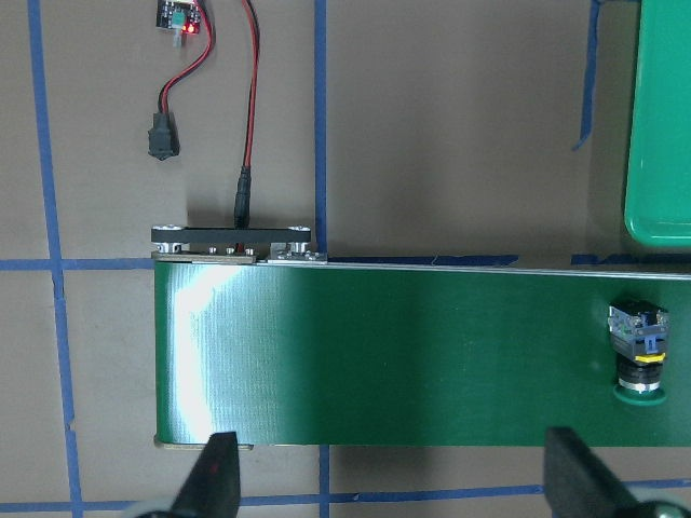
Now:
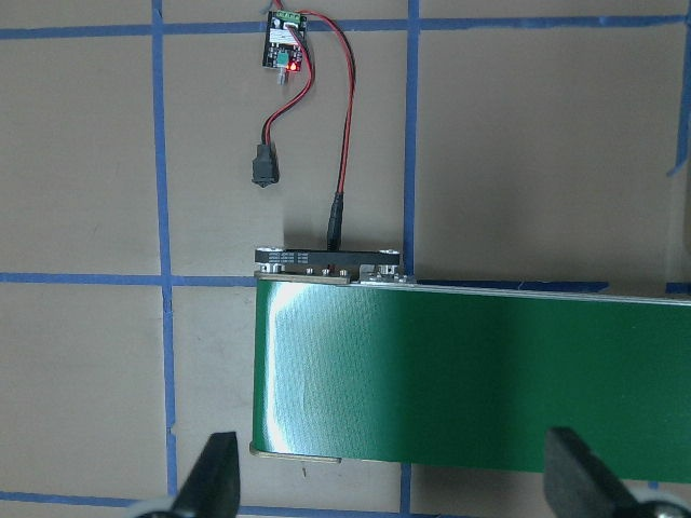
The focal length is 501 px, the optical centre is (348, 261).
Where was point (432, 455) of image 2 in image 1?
[347, 436]
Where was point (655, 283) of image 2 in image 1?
[564, 255]
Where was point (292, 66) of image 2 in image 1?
[189, 27]
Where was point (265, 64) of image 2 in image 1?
[159, 24]
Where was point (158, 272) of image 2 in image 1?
[46, 256]
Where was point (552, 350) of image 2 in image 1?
[463, 323]
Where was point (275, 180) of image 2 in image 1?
[175, 153]
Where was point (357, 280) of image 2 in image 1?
[265, 258]
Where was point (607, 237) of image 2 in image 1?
[517, 211]
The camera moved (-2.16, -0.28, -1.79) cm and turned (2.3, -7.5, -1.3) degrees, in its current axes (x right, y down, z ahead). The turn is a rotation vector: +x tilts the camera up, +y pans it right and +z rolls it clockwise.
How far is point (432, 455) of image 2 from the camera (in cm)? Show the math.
Same point in image 1: (347, 436)
Lens distortion: small
Without the rotation = (347, 436) rotated by (-2.3, 7.5, 1.3) degrees = (409, 461)
Parallax in x = 409 - 432 = -23 px
Pixels from centre = 409 - 348 = 61 px
Depth = (focal length * move right - pixels from centre * move ahead) / parallax = (501 * (-2.16) - 61 * (-1.79)) / (-23) = (-1082.16 - (-109.19)) / (-23) = -972.97 / (-23) = 42.3 cm
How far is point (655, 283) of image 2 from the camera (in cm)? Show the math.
Same point in image 1: (564, 255)
Lens distortion: small
Without the rotation = (564, 255) rotated by (-2.3, 7.5, 1.3) degrees = (647, 281)
Parallax in x = 647 - 655 = -8 px, too small to triangulate
Estimated depth: about 46.3 cm
